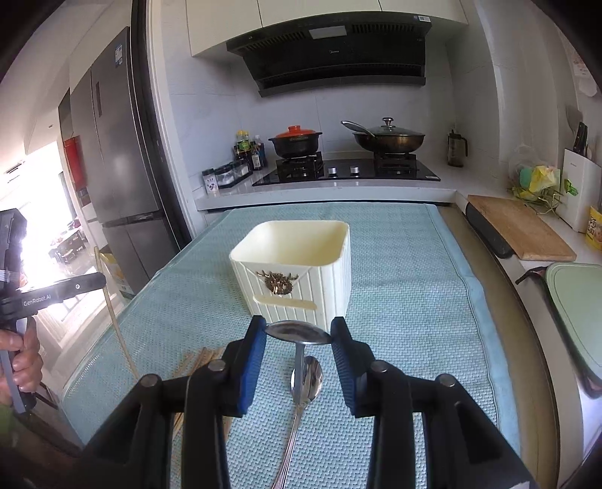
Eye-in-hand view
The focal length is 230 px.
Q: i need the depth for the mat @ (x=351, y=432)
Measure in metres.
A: Around 0.204 m
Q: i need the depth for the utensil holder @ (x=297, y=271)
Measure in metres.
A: Around 0.283 m
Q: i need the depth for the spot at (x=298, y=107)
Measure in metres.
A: Around 1.094 m
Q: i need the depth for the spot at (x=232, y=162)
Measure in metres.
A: Around 1.056 m
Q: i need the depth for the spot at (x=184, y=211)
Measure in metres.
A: Around 0.892 m
